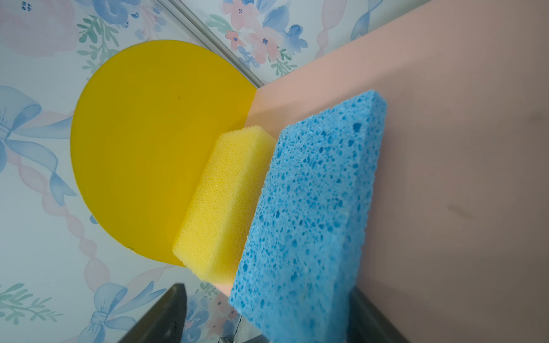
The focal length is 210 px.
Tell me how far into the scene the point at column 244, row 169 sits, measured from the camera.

16.1 centimetres

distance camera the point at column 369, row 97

10.7 centimetres

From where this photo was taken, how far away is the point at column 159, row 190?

17.8 centimetres

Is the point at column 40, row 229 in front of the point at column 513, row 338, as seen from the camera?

No

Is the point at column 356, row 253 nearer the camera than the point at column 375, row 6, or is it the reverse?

The point at column 356, row 253

